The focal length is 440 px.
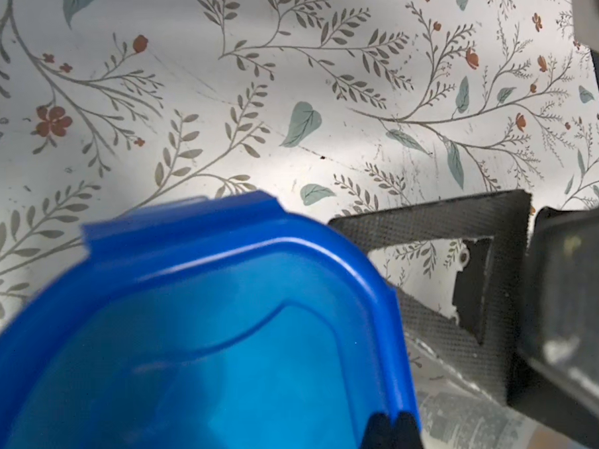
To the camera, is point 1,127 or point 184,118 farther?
point 184,118

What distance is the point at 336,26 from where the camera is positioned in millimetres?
276

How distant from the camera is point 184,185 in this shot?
0.756 feet

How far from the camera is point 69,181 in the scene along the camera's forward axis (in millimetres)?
210

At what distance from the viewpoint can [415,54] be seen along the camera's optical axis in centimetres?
30.7

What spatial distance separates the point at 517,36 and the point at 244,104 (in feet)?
0.917

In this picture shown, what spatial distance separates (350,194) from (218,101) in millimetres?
92

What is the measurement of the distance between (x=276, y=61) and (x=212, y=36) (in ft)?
0.120

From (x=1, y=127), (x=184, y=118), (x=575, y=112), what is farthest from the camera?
(x=575, y=112)

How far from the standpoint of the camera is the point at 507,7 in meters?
0.365

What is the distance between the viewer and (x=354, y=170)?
0.277 metres

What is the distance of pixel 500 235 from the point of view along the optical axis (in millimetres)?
133

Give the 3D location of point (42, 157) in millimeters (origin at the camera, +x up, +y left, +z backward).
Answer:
(27, 102, -206)

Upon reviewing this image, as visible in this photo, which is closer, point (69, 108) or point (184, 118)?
point (69, 108)

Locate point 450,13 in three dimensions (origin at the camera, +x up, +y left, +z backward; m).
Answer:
(0.158, -0.121, -0.327)

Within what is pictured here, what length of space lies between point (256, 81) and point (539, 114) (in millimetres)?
280

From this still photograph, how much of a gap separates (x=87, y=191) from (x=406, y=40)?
21.9 cm

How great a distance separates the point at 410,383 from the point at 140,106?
0.586 feet

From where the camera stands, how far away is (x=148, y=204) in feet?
0.732

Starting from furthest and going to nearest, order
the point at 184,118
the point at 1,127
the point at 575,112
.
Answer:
the point at 575,112 → the point at 184,118 → the point at 1,127

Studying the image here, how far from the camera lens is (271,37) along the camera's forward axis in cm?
25.5

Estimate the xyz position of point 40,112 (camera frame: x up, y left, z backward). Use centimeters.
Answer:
(4.5, 10.4, -20.6)

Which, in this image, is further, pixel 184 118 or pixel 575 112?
pixel 575 112
